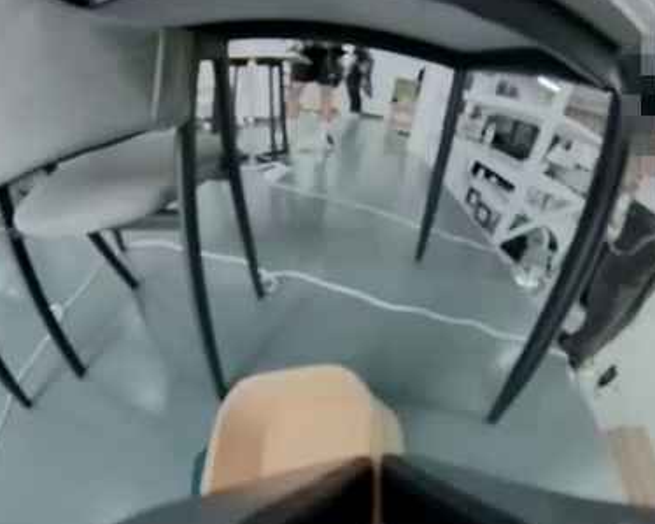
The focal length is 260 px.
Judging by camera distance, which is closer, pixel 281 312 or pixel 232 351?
pixel 232 351

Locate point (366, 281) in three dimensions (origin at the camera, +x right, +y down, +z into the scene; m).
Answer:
(0.129, 0.062, 0.870)

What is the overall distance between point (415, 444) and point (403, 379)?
0.162 m

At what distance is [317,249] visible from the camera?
39.81 inches

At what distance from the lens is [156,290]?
2.628ft

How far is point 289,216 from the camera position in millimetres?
1237

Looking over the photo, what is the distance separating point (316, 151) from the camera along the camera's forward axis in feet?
7.555

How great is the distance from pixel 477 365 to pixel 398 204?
1051mm

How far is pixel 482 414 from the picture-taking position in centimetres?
48.0

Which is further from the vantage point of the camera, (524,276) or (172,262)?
(524,276)

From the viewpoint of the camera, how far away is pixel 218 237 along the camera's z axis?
1067 millimetres

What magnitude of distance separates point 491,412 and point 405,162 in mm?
2303

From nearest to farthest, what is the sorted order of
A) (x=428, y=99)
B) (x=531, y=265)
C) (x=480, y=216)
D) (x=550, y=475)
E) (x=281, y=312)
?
(x=550, y=475) < (x=281, y=312) < (x=531, y=265) < (x=480, y=216) < (x=428, y=99)

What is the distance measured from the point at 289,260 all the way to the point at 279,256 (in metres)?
0.045

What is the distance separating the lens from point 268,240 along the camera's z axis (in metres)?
1.052

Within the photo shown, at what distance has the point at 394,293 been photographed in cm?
82.6

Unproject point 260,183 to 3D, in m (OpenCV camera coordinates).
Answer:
(-0.396, -0.467, 1.589)
